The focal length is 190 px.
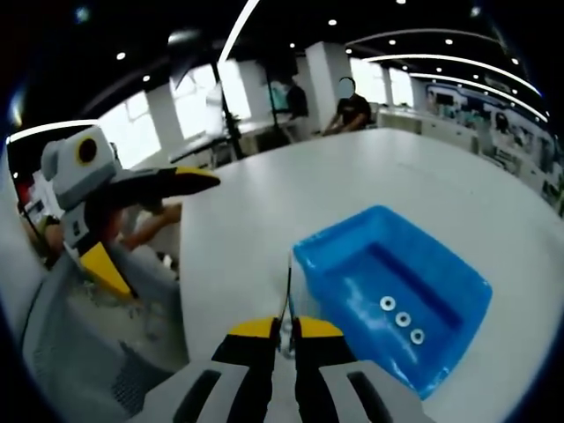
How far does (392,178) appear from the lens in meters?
0.37

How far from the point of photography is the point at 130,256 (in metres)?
0.19

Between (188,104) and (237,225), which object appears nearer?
(237,225)

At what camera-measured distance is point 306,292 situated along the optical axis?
0.19 m

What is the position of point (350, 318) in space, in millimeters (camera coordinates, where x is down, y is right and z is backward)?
(67, 48, -116)

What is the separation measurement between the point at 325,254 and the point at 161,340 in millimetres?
216

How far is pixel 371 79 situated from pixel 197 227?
524.3cm

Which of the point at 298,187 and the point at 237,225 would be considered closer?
the point at 237,225

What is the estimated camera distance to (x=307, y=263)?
0.16 meters

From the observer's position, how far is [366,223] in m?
0.20

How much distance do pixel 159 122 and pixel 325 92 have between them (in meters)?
3.32

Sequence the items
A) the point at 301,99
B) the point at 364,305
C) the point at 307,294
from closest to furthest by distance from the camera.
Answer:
the point at 364,305, the point at 307,294, the point at 301,99

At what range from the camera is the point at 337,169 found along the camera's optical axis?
450 mm

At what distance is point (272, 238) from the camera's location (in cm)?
27.7

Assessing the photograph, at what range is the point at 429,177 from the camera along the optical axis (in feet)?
1.15

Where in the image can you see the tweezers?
[287,286]

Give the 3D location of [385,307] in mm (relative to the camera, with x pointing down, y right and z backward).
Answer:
(80, 99, -151)

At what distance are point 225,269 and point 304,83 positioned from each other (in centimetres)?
437.7
